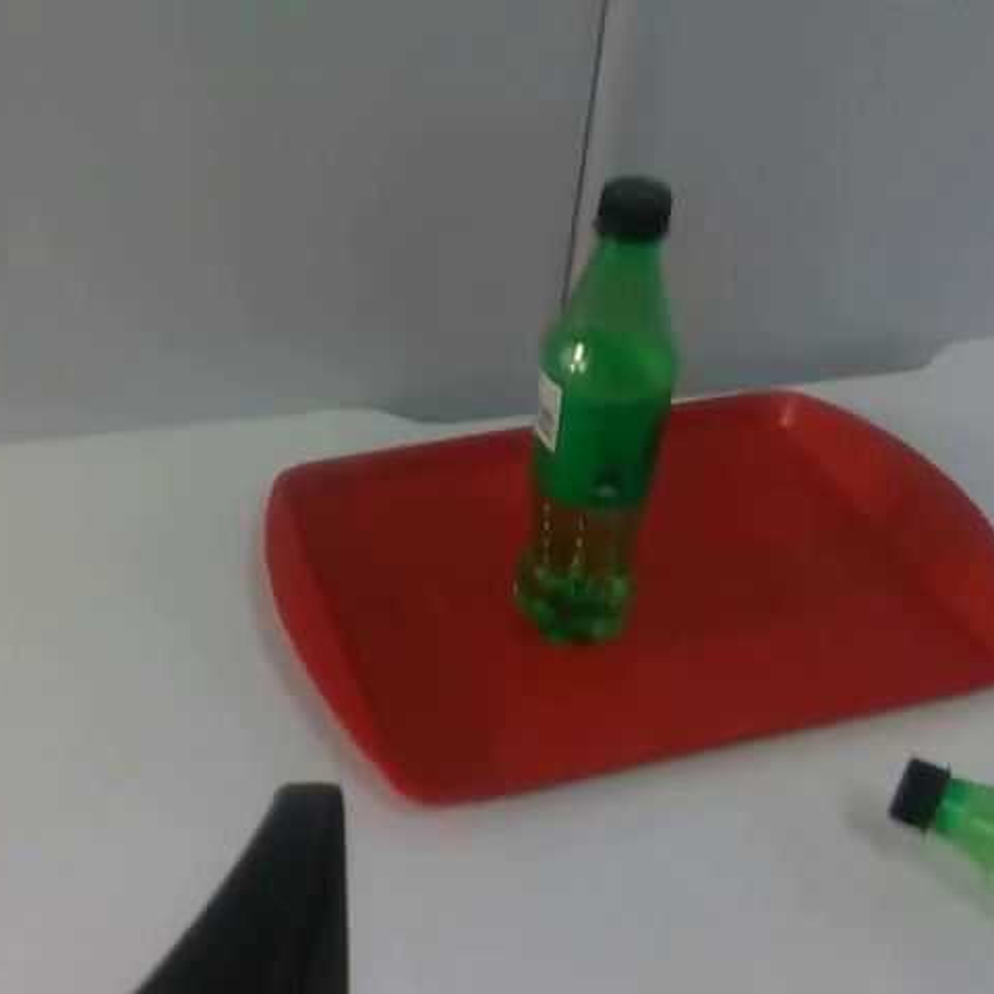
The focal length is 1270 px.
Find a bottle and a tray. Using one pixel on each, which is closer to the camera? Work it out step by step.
Bottle: pixel (609, 351), depth ≈ 53.3 cm
Tray: pixel (821, 578), depth ≈ 69.2 cm
Depths: 53.3 < 69.2
Closer: bottle
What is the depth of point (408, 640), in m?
0.640
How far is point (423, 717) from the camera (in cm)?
60.2
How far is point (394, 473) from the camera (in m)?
0.739
